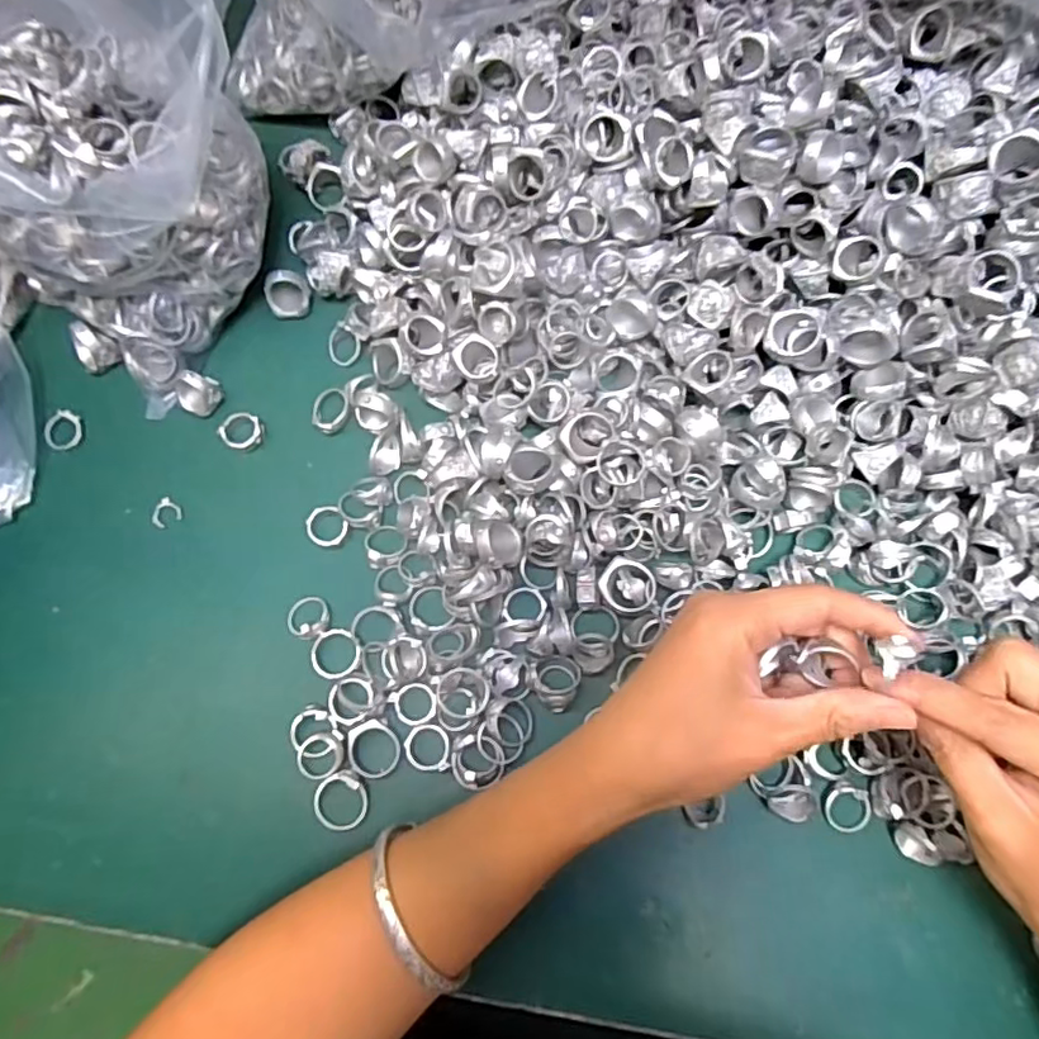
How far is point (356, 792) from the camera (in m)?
0.333
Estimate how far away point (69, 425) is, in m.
0.404
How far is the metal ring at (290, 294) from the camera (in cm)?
42.2
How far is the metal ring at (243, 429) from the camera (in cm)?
40.2
